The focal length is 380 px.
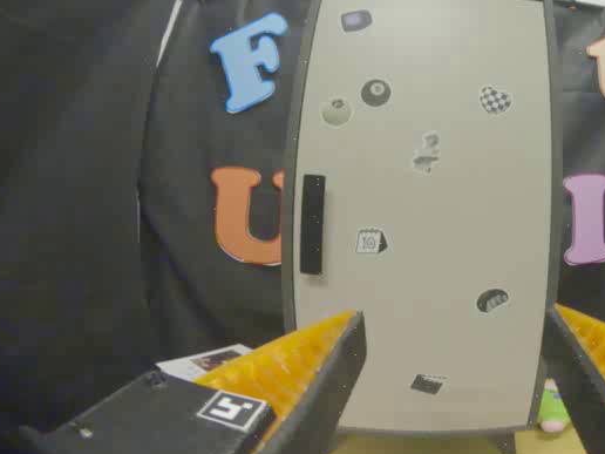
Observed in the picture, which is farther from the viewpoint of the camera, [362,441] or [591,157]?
[591,157]

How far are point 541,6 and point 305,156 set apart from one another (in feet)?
1.54

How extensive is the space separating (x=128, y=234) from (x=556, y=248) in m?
1.26

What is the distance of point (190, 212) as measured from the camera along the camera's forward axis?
4.079ft

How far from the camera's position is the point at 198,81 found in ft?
4.09

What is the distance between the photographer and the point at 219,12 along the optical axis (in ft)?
4.06

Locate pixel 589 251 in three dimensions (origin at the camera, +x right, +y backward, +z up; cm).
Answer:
(82.7, -90.6, -11.5)

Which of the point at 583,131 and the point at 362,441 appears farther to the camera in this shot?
the point at 583,131

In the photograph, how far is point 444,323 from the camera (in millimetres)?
496

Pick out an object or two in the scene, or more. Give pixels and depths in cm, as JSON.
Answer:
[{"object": "closed cabinet door", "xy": [432, 205], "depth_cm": 49.4}]

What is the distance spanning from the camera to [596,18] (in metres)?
0.81

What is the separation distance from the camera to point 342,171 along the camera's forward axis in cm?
52.9

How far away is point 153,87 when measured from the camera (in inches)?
49.44

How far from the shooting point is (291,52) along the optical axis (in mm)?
1148

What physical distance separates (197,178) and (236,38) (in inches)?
22.55

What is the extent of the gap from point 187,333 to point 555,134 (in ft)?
4.24

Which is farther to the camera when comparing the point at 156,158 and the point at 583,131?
the point at 156,158

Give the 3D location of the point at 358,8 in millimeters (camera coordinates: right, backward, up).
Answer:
(62, -517, 393)
